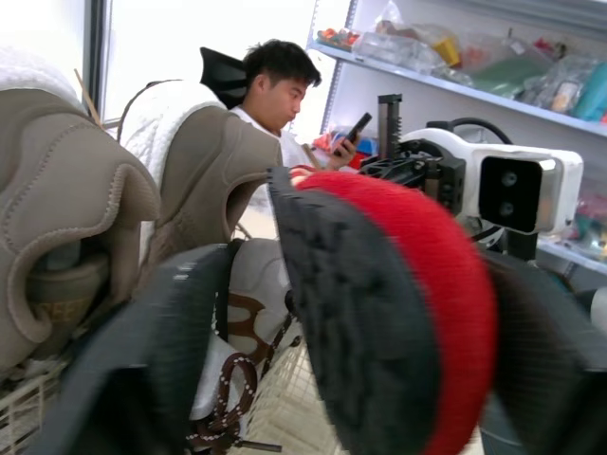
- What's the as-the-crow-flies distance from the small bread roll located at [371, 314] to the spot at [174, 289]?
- no small bread roll in this image
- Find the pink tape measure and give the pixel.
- not visible
- depth from camera for the spot at [460, 369]
- 0.063 metres
- Given the phone and the spot at [431, 209], return the one closer to the camera.
- the spot at [431, 209]
